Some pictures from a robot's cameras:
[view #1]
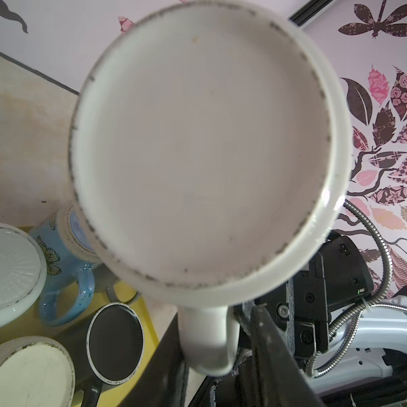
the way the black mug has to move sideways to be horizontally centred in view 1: right.
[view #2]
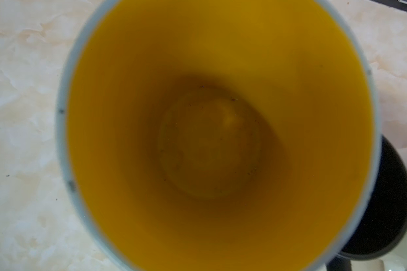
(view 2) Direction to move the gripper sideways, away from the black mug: left.
